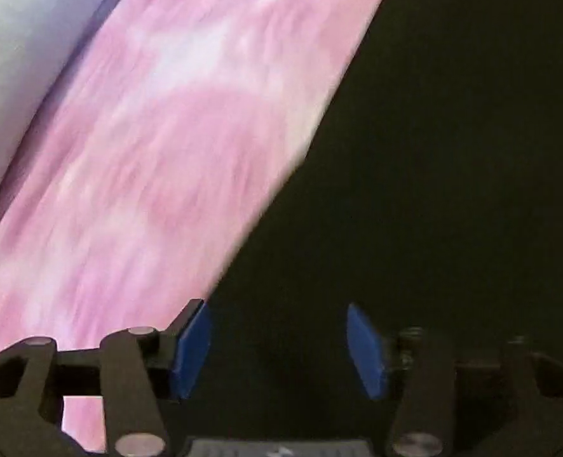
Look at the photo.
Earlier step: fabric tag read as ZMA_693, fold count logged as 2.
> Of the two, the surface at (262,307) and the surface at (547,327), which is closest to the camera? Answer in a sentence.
Comparing the surface at (262,307) and the surface at (547,327), the smaller distance from the camera belongs to the surface at (547,327).
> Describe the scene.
A dark gripper with two blue fingertips reaches in from the bottom of the view. A large black area, likely cloth, fills the right side, next to pink and white mottled fabric on the left. A pale greyish item shows in the upper left corner.
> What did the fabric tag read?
The fabric tag read ZMA_693.
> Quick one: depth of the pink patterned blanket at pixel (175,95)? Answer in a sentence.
Seen from the camera, the pink patterned blanket at pixel (175,95) lies at a depth of 27.8 cm.
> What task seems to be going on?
Handling cloth or clothing
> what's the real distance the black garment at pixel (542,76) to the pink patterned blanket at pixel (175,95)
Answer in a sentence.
The distance from the black garment at pixel (542,76) to the pink patterned blanket at pixel (175,95) is 20.7 cm.
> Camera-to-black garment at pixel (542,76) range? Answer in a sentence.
The camera is separated from the black garment at pixel (542,76) by 18.8 cm.
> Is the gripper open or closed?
The gripper is open.
